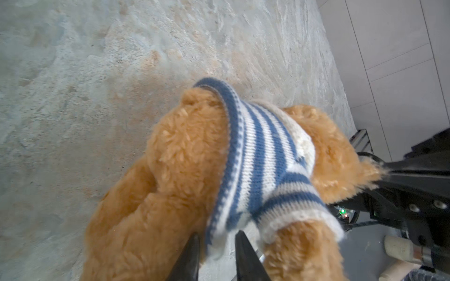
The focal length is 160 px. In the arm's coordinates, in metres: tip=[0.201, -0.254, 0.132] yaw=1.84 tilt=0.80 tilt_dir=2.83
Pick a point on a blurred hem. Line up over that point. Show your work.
Blurred hem: pixel (219, 233)
Where the gripper would land: (215, 240)
Gap right in the picture: about -0.008 m (measured parallel to the ground, though from here the point appears right of the landing spot)
Gap up in the picture: about 0.009 m
Picture right, in the arm's axes = (cos(yaw), sin(yaw)) = (cos(1.84), sin(1.84)) = (-0.266, 0.964)
Picture up, in the arm's axes = (-sin(yaw), cos(yaw)) = (-0.964, -0.266)
Move = gap right * picture right + gap up * picture up = -0.008 * (-0.266, 0.964) + 0.009 * (-0.964, -0.266) = (-0.007, -0.010) m
Goal = tip + move = (0.201, -0.254) + (-0.007, -0.010) = (0.194, -0.264) m
Distance to move = sqrt((-0.007)^2 + (-0.010)^2) = 0.012 m
Lined up before the move (within 0.02 m)? 0.012 < 0.02, so yes
